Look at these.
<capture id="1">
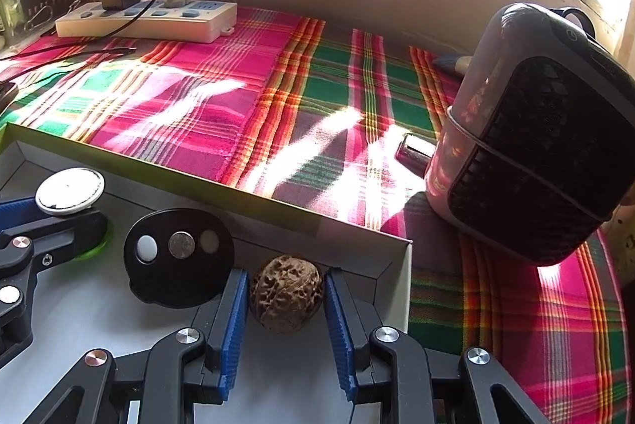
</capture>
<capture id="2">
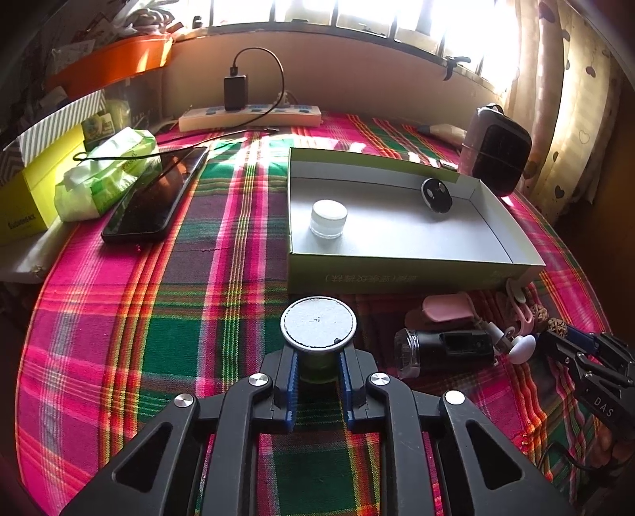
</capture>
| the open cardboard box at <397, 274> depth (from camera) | 14.2 cm |
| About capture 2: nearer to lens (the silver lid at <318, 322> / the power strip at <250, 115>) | the silver lid |
